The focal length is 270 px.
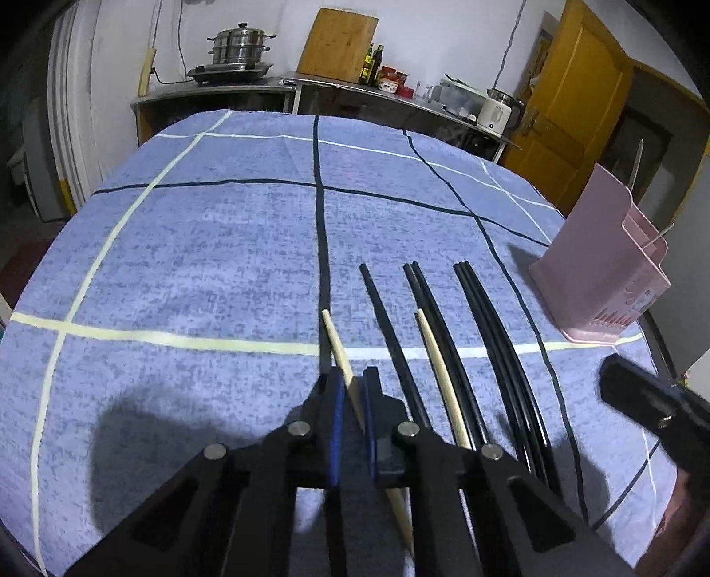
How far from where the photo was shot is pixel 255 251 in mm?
164

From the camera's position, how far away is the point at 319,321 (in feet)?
0.476

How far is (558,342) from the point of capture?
180mm

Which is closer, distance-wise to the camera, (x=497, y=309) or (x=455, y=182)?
(x=497, y=309)

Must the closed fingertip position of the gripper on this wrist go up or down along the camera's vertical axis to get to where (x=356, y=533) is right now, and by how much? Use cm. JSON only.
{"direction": "down", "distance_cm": 5.8}

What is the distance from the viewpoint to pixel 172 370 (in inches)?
4.19

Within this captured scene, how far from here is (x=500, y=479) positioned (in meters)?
0.052

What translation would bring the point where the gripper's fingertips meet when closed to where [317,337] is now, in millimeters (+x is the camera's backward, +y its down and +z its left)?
(-8, -18, 17)

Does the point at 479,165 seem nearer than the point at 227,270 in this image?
No

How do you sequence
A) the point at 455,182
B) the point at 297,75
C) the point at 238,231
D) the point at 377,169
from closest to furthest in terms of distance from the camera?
the point at 238,231
the point at 377,169
the point at 455,182
the point at 297,75

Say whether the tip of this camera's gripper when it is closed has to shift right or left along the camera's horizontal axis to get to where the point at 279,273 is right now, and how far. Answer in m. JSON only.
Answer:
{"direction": "left", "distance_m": 0.042}

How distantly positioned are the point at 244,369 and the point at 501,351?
0.155 meters

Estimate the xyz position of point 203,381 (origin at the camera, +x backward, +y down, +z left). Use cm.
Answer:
(-10.8, 3.5, 6.7)

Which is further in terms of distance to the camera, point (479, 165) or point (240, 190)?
point (479, 165)

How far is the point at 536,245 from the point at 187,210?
378mm

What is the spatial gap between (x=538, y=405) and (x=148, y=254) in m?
0.274

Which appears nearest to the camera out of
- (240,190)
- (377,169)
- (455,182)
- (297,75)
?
(240,190)

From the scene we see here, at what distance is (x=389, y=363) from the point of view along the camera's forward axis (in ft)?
0.453

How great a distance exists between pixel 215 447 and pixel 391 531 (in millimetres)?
81

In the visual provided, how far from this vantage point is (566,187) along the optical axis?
52.11 inches

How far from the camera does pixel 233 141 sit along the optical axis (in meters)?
0.275

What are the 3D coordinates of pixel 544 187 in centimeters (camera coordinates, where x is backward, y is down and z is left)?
(-132.8, -76.6, -126.0)

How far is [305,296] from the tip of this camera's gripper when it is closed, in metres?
0.052

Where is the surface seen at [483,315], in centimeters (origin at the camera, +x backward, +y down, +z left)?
(-17.5, 0.7, -9.2)

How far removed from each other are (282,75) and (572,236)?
124.6 centimetres

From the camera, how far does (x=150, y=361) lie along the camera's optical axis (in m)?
0.105

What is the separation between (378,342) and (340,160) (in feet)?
0.782
